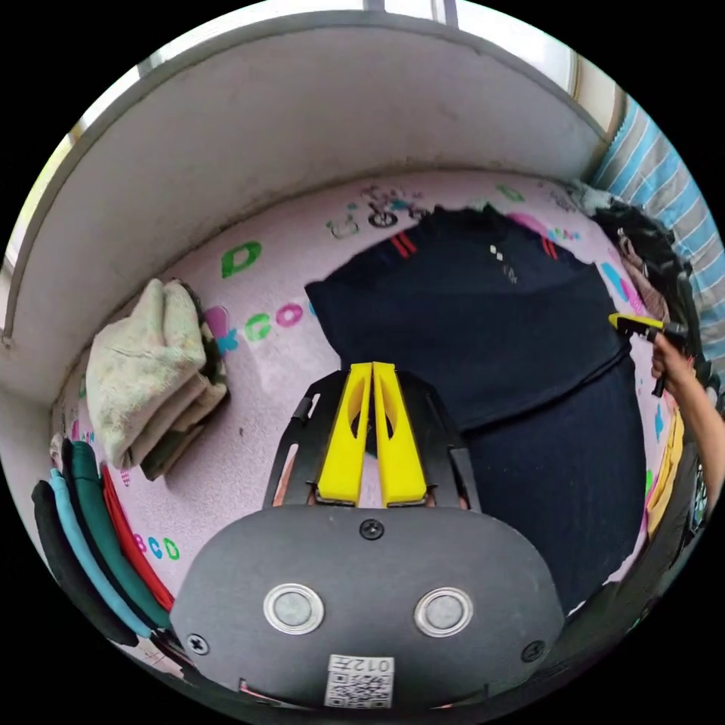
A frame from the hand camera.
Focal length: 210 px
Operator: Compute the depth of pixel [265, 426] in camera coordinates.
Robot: 0.293 m
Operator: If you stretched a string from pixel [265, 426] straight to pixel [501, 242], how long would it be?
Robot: 0.596 m
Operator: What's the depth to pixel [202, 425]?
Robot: 0.282 m
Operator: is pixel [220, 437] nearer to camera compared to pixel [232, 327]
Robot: yes
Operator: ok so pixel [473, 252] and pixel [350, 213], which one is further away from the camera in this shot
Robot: pixel [350, 213]
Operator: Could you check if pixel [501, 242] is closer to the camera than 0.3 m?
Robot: no
